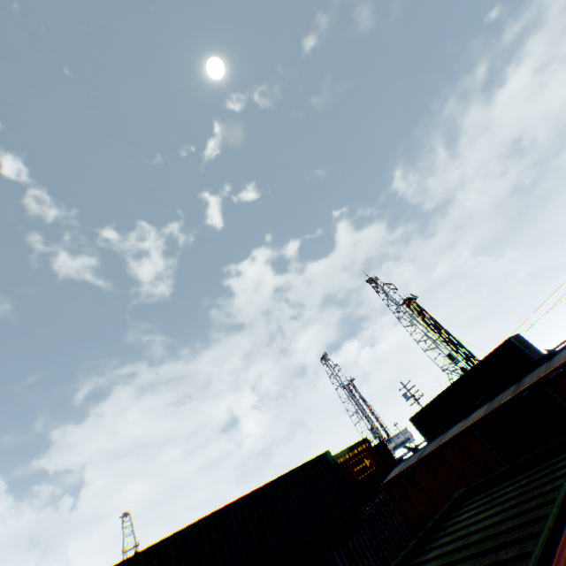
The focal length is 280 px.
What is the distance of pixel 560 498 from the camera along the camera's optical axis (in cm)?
240

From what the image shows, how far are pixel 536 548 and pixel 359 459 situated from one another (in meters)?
19.7

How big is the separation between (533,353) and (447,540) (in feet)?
79.3

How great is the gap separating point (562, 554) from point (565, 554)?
0.02 meters

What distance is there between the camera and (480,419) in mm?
9117

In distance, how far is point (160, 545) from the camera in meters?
10.1

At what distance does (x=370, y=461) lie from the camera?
19.0 metres

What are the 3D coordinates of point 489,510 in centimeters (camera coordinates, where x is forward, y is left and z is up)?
(359, -262, -289)

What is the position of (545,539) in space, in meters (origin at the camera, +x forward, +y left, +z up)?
(2.00, -1.85, -1.82)

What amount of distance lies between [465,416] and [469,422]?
47.9 inches

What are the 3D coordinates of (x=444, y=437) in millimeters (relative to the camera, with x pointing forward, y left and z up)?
(10523, -6002, -5739)

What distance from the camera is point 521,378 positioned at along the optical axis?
925 cm

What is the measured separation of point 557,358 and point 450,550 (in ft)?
25.3

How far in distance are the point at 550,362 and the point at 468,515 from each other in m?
6.97

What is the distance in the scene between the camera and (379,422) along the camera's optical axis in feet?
246

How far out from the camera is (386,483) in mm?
11867

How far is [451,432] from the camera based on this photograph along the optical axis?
10.4 m

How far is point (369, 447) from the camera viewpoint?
19.7 m
